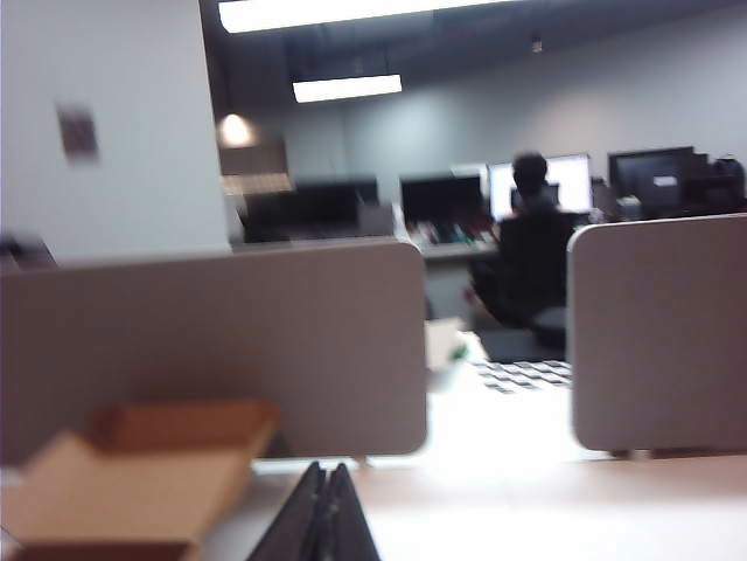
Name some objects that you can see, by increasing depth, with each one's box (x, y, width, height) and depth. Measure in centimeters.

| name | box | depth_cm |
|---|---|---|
| open cardboard box | [2, 401, 277, 160] | 65.2 |
| grey desk divider panel | [570, 215, 177, 235] | 73.5 |
| grey desk divider panel | [1, 241, 425, 223] | 74.7 |
| black office chair | [472, 213, 109, 114] | 312.1 |
| black computer monitor | [682, 175, 63, 38] | 401.5 |
| black computer monitor | [246, 187, 112, 41] | 415.8 |
| black computer monitor | [400, 176, 84, 47] | 435.9 |
| black computer monitor | [608, 147, 91, 56] | 459.4 |
| ceiling light | [218, 113, 36, 35] | 485.8 |
| ceiling light | [293, 75, 109, 28] | 504.2 |

